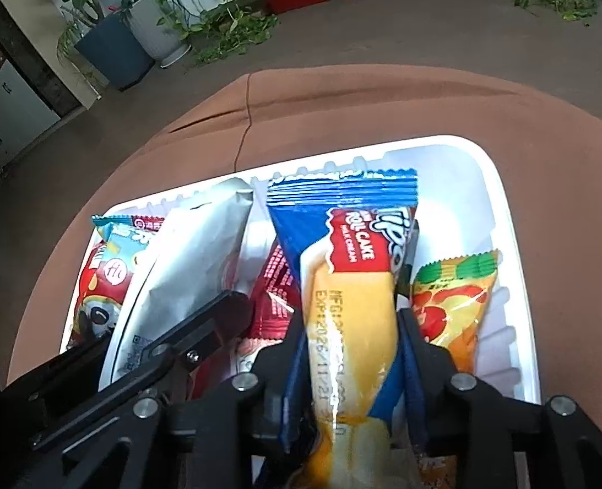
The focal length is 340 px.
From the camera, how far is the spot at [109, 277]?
It's about 14.6 cm away.

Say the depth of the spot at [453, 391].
I'd estimate 7.1 cm.

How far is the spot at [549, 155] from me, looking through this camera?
Its depth is about 14.9 cm.

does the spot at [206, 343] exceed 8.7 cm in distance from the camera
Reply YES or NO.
YES

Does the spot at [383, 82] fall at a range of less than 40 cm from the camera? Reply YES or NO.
YES

